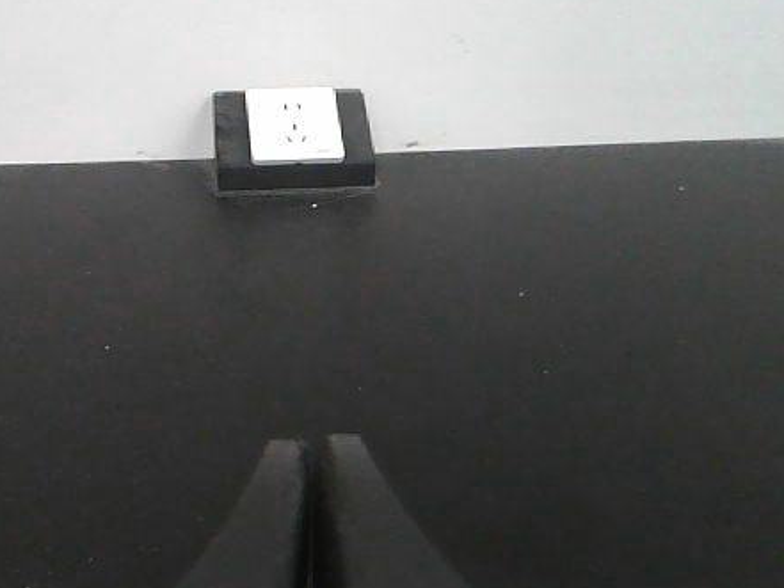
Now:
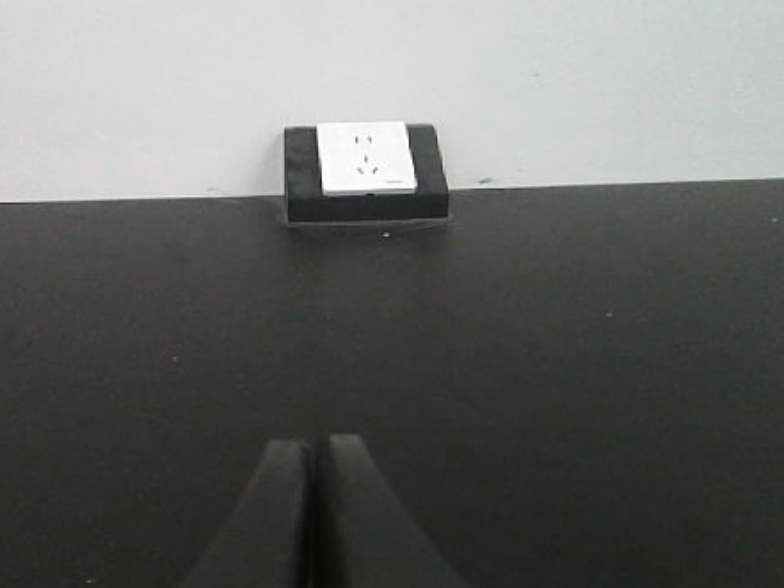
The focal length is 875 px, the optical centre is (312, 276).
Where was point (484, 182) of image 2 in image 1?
[411, 145]
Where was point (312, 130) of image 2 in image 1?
[240, 95]
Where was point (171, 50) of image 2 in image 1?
[95, 12]
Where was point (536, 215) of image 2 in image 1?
[459, 182]
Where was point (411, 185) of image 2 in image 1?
[339, 154]
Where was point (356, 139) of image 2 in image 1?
[285, 106]
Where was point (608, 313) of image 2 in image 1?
[526, 287]
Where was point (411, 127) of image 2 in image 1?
[340, 92]
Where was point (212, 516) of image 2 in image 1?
[152, 508]
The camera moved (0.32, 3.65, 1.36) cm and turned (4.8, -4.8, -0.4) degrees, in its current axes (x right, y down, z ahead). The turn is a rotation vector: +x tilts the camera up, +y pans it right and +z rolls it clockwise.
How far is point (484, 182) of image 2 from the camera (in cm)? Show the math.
In image 1: (411, 145)
Lens distortion: small
With the camera's turn undone = (411, 145) rotated by (-4.8, 4.8, 0.4) degrees = (486, 219)
Parallax in y = 219 - 182 = 37 px
Pixels from centre = 219 - 276 = -57 px
Depth = (focal length * move down - pixels from centre * move ahead) / parallax = (875 * 3.65 - (-57) * 1.36) / 37 = (3193.75 - (-77.52)) / 37 = 3271.27 / 37 = 88.4 cm
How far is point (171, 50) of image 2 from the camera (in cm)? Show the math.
In image 1: (95, 12)
Lens distortion: small
With the camera's turn undone = (95, 12) rotated by (-4.8, 4.8, 0.4) degrees = (177, 93)
Parallax in y = 93 - 50 = 43 px
Pixels from centre = 93 - 276 = -183 px
Depth = (focal length * move down - pixels from centre * move ahead) / parallax = (875 * 3.65 - (-183) * 1.36) / 43 = (3193.75 - (-248.88)) / 43 = 3442.63 / 43 = 80.1 cm
